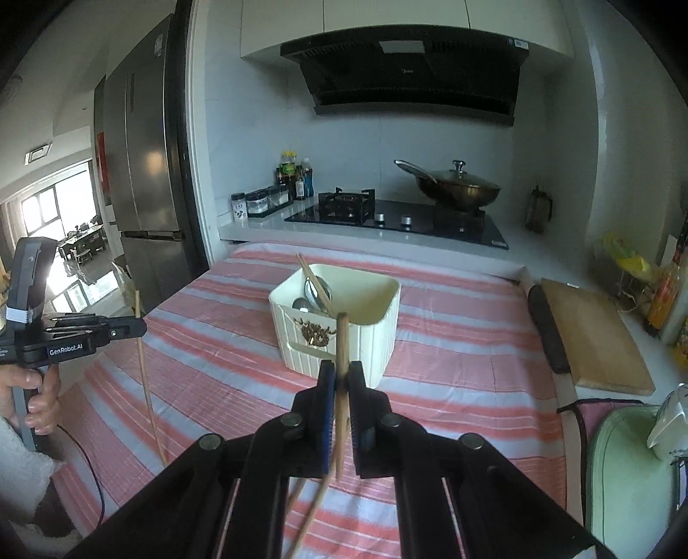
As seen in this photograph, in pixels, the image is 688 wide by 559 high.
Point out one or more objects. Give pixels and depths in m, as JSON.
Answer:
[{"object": "fridge", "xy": [146, 172], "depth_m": 0.854}]

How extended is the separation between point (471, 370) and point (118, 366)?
25.96 inches

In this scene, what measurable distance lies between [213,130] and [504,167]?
120.8 cm

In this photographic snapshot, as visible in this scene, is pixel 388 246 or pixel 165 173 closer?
pixel 388 246

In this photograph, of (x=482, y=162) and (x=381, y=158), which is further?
(x=381, y=158)

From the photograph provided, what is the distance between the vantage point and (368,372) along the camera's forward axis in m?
0.339

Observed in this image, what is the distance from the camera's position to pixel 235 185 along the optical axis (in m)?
0.942

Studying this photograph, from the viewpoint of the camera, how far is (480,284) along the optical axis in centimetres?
60.0

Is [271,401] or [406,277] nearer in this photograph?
[271,401]

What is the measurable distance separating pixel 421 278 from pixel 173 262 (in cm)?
107.8

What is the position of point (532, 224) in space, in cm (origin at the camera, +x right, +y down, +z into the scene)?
(82.1, -30.9, 88.0)

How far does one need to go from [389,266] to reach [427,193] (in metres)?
0.359

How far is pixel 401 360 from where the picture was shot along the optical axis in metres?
0.409

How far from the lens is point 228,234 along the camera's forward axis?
3.021 ft

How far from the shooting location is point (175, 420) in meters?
0.305

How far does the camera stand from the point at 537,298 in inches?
17.95

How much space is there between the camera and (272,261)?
74.5 centimetres

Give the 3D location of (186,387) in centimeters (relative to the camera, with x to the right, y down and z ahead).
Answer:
(-25.0, 14.8, 36.0)
